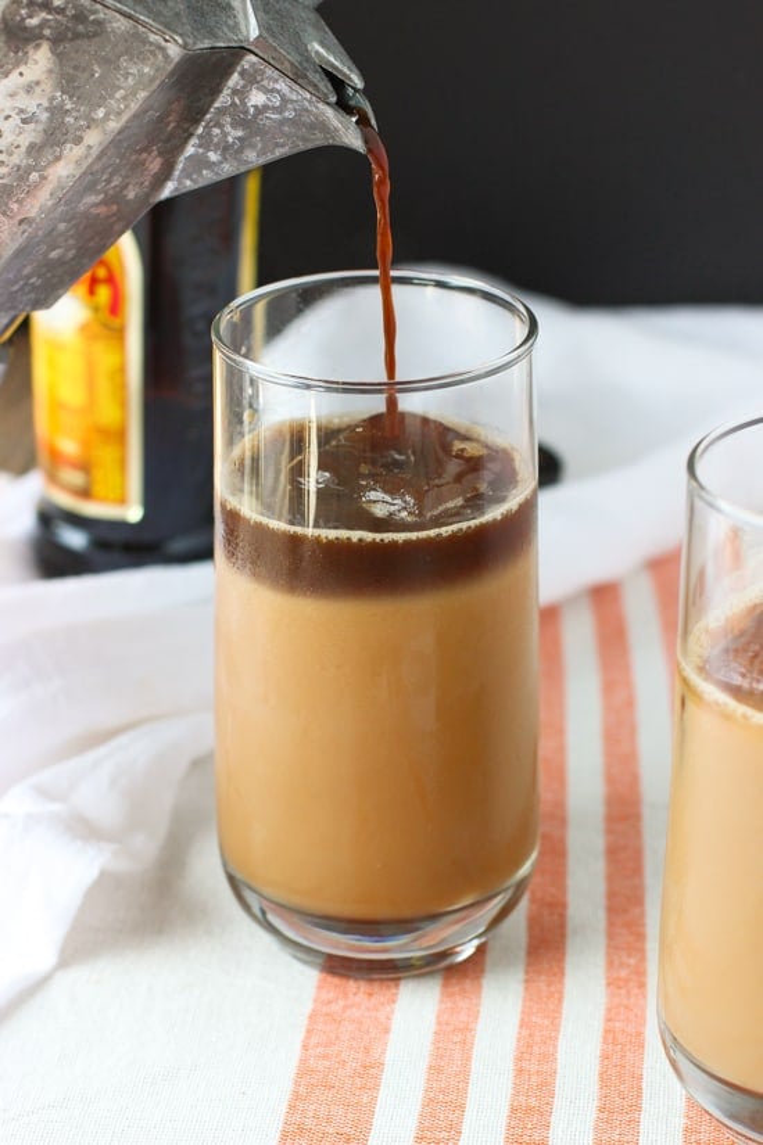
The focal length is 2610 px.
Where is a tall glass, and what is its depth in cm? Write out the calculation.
Location: (375, 617)
Opposite edges: (369, 273), (380, 972)
Size in pixels = √((380 − 369)² + (972 − 273)²) = 699 px
Real size ≈ 14.9 cm
Distance from the camera = focal length × real size / size in pixels = 2610 × 14.9 / 699 = 55.6 cm
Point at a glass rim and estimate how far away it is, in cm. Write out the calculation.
Location: (379, 383)
Opposite edges: (212, 336), (537, 327)
Size in pixels = √((537 − 212)² + (336 − 327)²) = 325 px
Real size ≈ 6.8 cm
Distance from the camera = focal length × real size / size in pixels = 2610 × 6.8 / 325 = 54.6 cm
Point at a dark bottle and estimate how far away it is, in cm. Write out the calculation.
Location: (139, 386)
Opposite edges: (86, 571), (194, 191)
Size in pixels = √((194 − 86)² + (571 − 191)²) = 395 px
Real size ≈ 10.9 cm
Distance from the camera = focal length × real size / size in pixels = 2610 × 10.9 / 395 = 72.0 cm
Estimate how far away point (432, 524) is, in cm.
54.1
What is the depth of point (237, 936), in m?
0.60
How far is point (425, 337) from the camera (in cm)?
59.7
